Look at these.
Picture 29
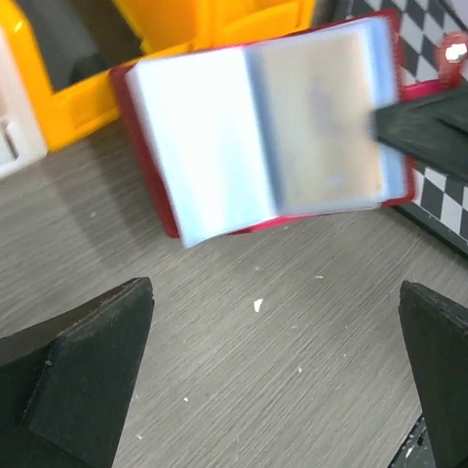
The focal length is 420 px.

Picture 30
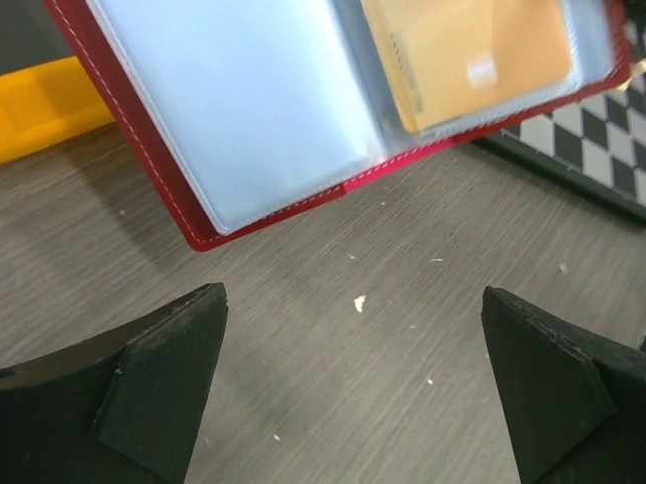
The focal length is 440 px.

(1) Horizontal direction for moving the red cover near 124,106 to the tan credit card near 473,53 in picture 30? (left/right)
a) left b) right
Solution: b)
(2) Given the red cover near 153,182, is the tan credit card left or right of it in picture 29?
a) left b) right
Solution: b)
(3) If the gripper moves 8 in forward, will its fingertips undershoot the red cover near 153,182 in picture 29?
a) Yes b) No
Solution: b)
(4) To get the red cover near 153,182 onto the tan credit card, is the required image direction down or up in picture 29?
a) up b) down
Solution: a)
